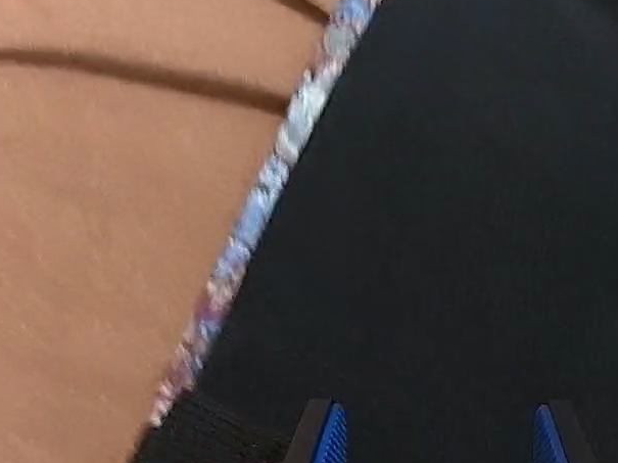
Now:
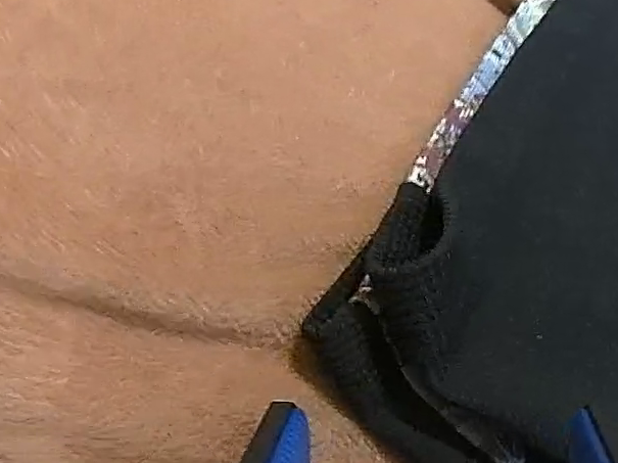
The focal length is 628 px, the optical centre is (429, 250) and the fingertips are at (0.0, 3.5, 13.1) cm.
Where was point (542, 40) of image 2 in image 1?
[343, 121]
